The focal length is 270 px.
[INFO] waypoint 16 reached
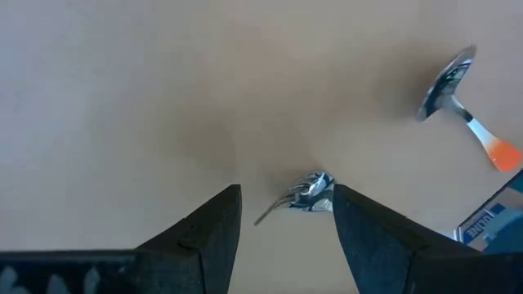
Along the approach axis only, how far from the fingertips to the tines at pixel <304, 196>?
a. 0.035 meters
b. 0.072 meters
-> a.
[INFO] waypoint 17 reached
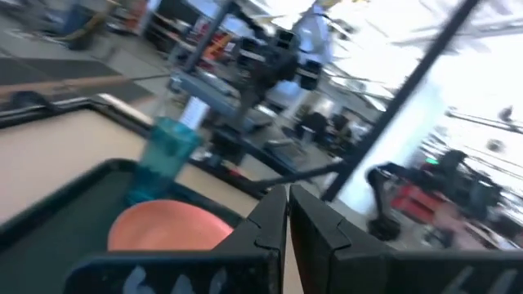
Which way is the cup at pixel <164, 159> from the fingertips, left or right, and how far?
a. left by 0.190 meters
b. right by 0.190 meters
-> a.
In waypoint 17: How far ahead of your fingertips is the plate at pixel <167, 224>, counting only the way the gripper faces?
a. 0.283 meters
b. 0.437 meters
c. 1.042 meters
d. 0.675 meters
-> a.
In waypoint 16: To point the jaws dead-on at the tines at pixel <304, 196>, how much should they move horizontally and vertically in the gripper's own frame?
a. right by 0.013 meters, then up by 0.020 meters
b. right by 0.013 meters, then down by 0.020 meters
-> b.
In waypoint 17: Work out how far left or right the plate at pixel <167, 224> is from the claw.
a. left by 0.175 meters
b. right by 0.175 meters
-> a.
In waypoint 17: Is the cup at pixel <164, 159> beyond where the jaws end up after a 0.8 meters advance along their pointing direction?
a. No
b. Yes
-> a.
